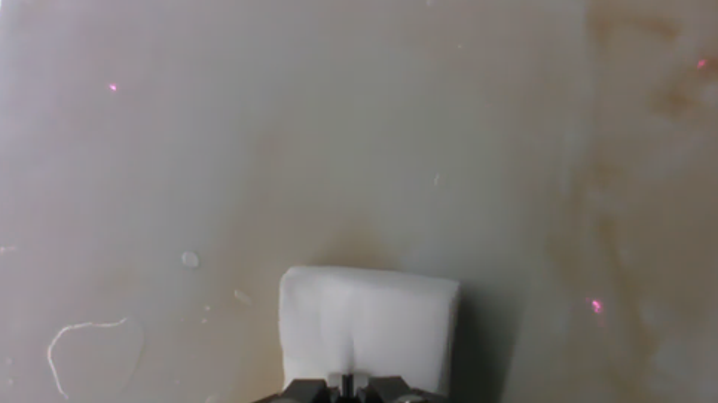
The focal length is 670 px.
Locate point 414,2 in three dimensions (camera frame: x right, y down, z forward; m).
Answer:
(0.023, -0.083, 0.279)

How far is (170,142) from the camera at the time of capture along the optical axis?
0.287 metres

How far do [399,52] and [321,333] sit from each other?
119 mm

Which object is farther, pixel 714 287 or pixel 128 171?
pixel 128 171

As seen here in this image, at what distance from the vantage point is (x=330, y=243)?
0.281 metres

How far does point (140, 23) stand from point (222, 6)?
0.119 feet

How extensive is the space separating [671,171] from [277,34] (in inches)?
6.70

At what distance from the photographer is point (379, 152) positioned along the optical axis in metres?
0.279

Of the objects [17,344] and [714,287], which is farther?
[17,344]

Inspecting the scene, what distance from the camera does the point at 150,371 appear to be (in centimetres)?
28.7

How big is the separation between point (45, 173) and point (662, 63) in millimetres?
261

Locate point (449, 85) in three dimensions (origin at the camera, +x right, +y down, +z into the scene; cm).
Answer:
(3.7, -4.8, 27.7)

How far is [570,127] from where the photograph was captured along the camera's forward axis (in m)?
0.273

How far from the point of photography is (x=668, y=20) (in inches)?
10.64

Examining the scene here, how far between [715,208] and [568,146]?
0.203 feet

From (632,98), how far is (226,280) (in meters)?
0.182

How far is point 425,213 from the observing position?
27.7 centimetres

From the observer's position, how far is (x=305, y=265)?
28.1cm

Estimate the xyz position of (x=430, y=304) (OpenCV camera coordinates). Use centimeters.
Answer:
(2.6, 3.7, 24.2)

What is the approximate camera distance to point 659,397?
0.881ft
